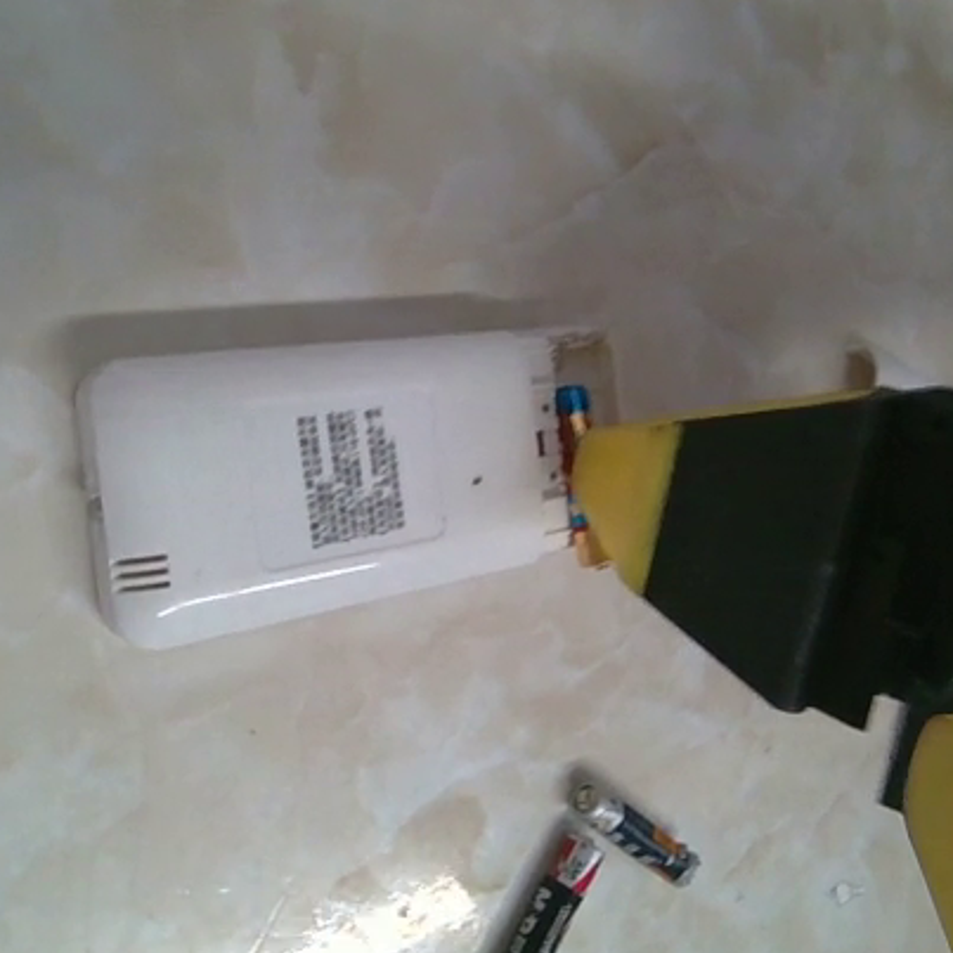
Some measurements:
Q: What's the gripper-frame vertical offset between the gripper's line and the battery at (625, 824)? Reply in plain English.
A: 12.0 cm down in the wrist view.
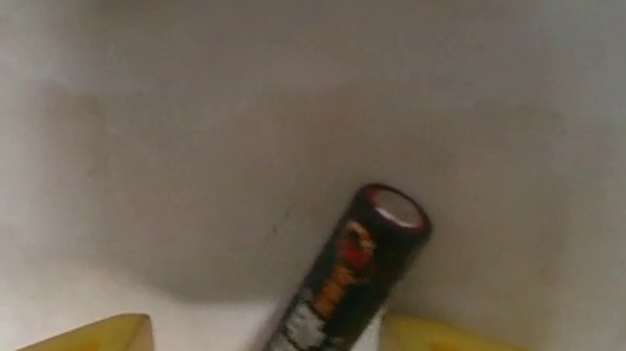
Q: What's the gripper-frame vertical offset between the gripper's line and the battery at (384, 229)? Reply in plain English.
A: 2.2 cm up in the wrist view.
